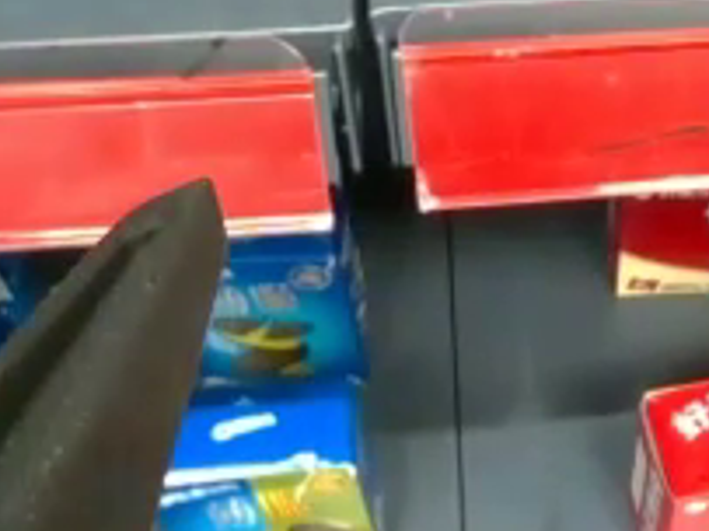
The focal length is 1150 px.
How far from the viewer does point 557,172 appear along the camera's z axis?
304 millimetres

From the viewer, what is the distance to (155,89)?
301 millimetres

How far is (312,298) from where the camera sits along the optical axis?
60.4 cm

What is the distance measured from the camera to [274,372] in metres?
0.653

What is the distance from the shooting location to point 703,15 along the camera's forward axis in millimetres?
293

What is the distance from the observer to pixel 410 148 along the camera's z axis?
0.306 meters

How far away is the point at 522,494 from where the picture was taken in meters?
0.652

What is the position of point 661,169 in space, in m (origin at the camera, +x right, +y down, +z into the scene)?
(0.082, -0.026, 0.297)

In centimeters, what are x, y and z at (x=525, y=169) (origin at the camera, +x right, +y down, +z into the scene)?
(4.7, -2.6, 30.6)

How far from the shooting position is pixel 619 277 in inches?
27.35

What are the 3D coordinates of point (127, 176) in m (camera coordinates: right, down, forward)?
(-0.056, -0.023, 0.310)

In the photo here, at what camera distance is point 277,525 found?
1.939 feet

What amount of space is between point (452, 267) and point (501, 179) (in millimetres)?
435
